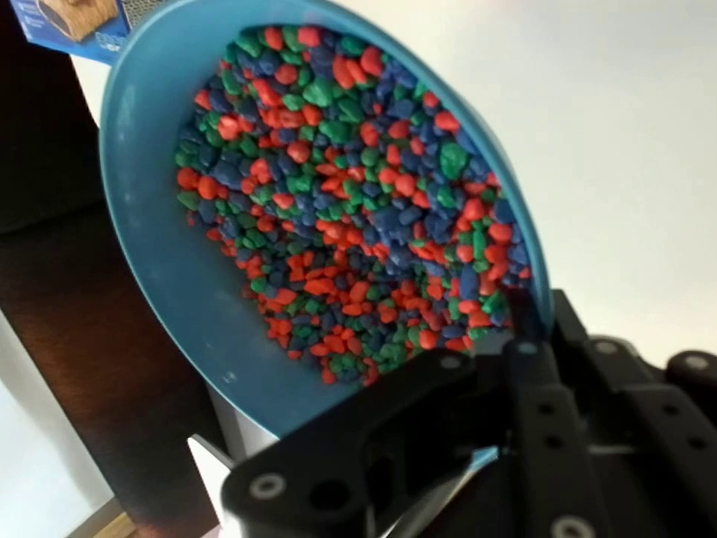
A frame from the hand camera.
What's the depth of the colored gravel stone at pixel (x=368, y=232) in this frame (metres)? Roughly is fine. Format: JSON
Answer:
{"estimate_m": 0.20}
